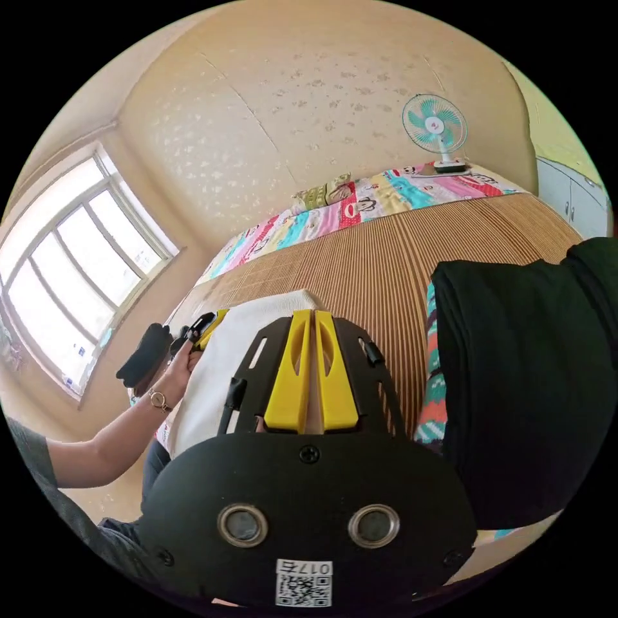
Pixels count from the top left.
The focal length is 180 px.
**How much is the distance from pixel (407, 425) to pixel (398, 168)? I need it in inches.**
Close to 60 in.

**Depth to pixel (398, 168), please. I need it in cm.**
The depth is 96 cm.

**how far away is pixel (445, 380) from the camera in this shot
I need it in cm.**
17 cm, roughly.

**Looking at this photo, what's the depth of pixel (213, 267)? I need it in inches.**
The camera is 55 in from pixel (213, 267).

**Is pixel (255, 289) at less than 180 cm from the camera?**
Yes

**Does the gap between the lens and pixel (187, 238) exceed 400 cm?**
No

